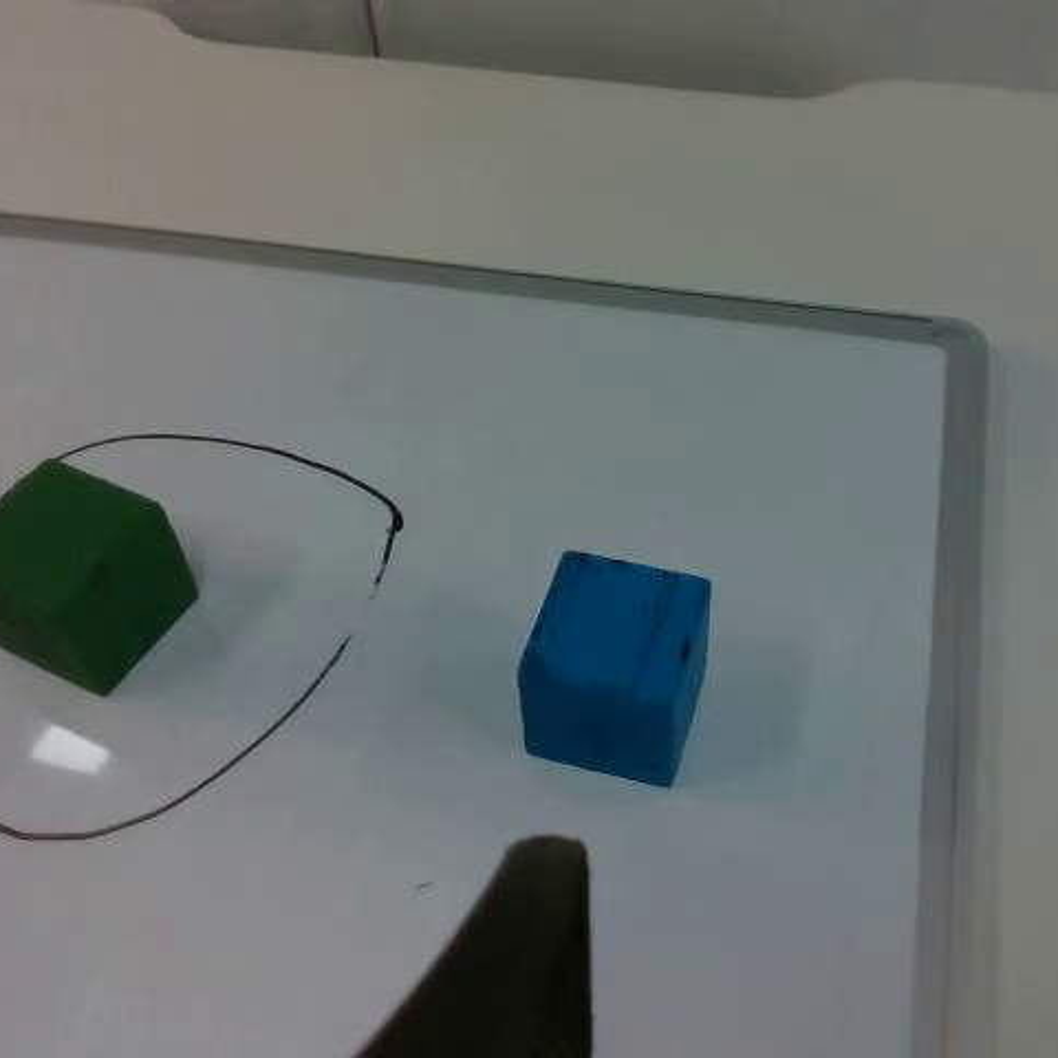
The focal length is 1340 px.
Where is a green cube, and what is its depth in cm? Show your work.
Pixel: (69, 574)
Edge pixels: (2, 499), (150, 647)
Size in pixels = √((150 - 2)² + (647 - 499)²) = 209 px
Physical size ≈ 6.6 cm
Depth = focal length · physical size / size in pixels = 1340 · 6.6 / 209 = 42.3 cm
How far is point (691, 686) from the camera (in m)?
0.413
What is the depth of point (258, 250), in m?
0.601
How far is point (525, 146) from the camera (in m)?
0.654
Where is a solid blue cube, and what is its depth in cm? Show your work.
Pixel: (618, 668)
Edge pixels: (587, 767), (638, 564)
Size in pixels = √((638 - 587)² + (767 - 564)²) = 209 px
Physical size ≈ 6.6 cm
Depth = focal length · physical size / size in pixels = 1340 · 6.6 / 209 = 42.3 cm
